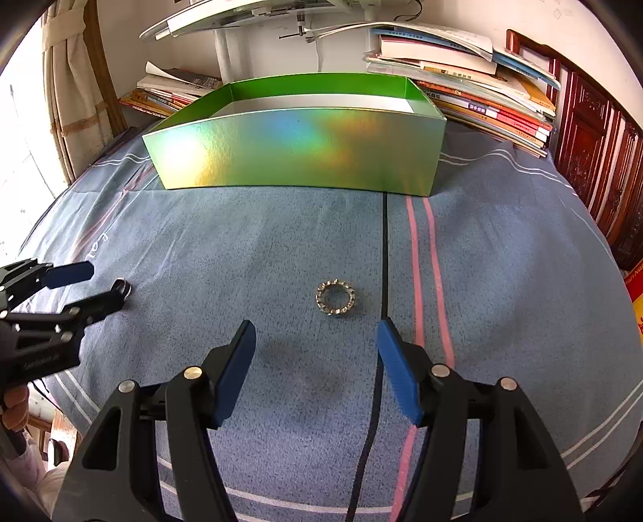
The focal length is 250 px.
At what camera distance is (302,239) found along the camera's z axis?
17.2 cm

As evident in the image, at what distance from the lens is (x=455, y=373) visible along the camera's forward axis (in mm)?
68

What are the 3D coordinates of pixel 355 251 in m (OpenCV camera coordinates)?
(0.024, -0.006, 0.161)

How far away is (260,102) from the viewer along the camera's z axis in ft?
1.04

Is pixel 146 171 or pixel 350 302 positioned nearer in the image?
pixel 350 302

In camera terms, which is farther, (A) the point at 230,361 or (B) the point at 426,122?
(B) the point at 426,122

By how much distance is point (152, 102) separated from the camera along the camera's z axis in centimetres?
42.4

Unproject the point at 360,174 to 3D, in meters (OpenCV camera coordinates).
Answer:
(0.034, -0.070, 0.189)

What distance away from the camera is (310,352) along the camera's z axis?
121 millimetres

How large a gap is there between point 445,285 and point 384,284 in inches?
1.58

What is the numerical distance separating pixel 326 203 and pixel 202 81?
56.1 cm

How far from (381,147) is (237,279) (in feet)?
0.46

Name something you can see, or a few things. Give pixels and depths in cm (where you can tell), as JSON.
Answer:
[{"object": "shiny green open box", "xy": [297, 157], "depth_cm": 18.5}, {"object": "blue striped cloth", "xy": [502, 261], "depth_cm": 14.6}, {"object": "studded ring", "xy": [336, 297]}, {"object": "white stand pole", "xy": [222, 57]}, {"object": "wooden cabinet", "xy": [603, 161]}]

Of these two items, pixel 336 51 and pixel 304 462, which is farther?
pixel 336 51

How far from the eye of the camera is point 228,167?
0.20 meters

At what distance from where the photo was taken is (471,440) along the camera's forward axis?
80 mm

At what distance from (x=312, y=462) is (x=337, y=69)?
2.193ft

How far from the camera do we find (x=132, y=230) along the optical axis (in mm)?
199
